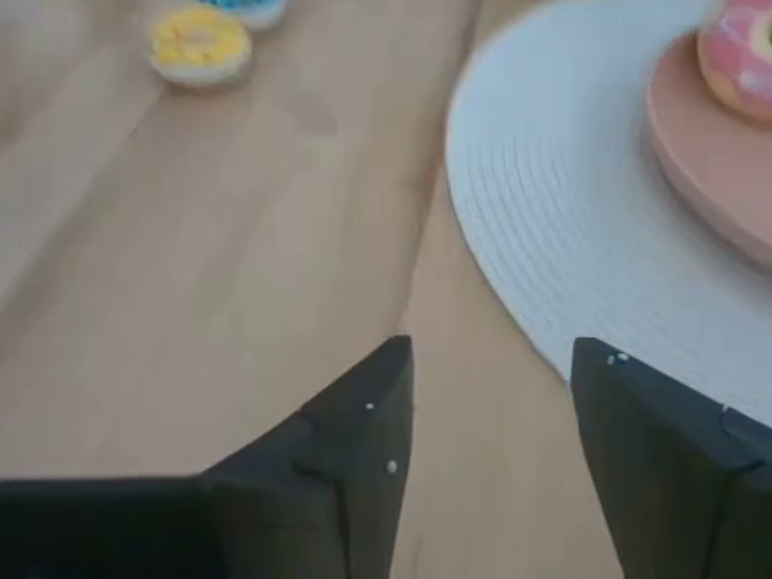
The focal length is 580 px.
Query: Can you estimate how wide the small yellow donut at 199,39 actually is?
[A] 4.5 cm
[B] 2.1 cm
[C] 1.0 cm
Result: A
Query: At what distance from the camera does the small yellow donut at 199,39 appear?
[A] 43.1 cm
[B] 27.4 cm
Result: B
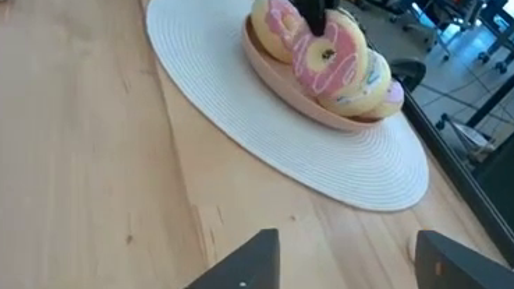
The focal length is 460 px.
Query: Can you estimate how wide the pink donut at 332,55 actually is?
[A] 7.6 cm
[B] 14.5 cm
[C] 3.9 cm
[D] 27.8 cm
Result: A
Query: At what distance from the camera does the pink donut at 332,55 appear?
[A] 46.4 cm
[B] 71.4 cm
Result: A
